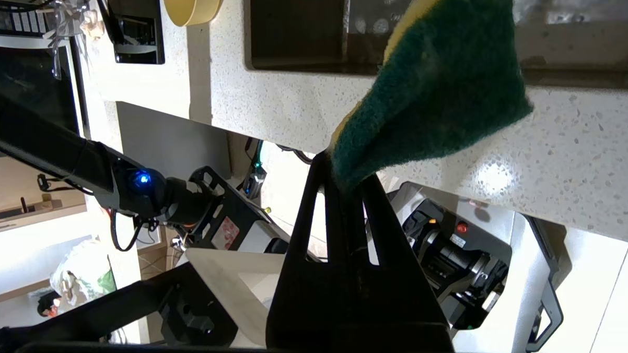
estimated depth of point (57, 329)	26 centimetres
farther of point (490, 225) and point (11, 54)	Point (11, 54)
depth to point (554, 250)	102 centimetres
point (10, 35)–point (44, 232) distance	247 centimetres
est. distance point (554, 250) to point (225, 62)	107 centimetres
